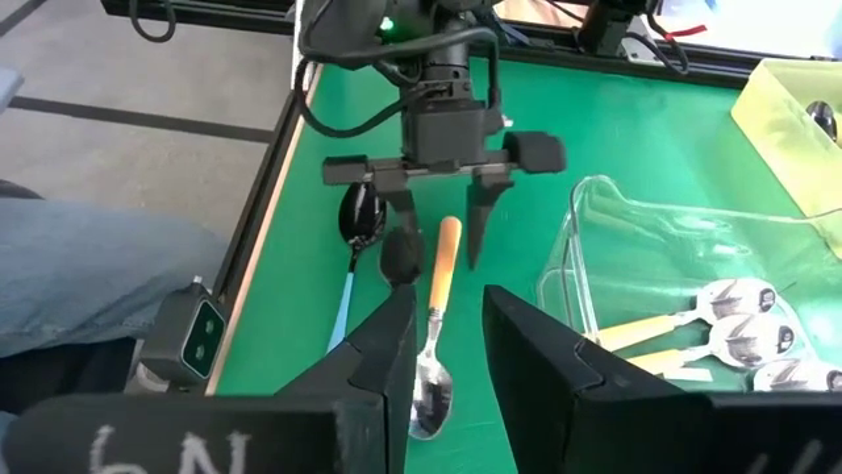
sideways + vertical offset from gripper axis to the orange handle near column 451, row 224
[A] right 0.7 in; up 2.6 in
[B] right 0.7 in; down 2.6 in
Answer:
B
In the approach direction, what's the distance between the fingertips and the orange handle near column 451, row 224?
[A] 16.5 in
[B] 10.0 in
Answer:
B
